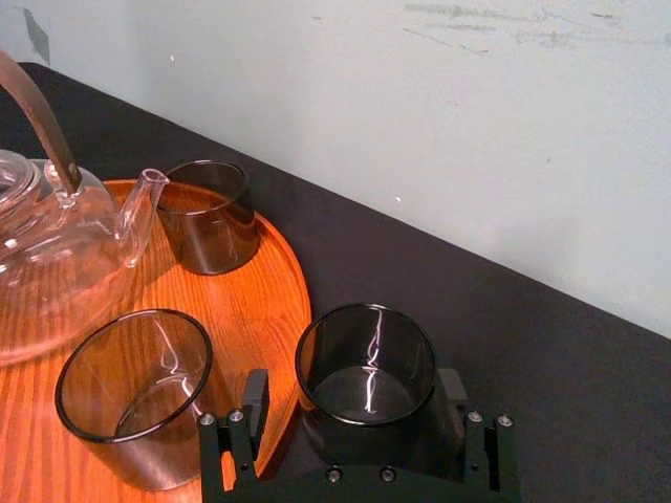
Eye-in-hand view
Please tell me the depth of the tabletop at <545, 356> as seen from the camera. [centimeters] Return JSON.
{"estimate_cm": 26.0}
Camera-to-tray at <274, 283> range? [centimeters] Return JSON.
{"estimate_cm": 30.4}
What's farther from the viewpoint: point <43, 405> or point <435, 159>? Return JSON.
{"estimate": "point <435, 159>"}
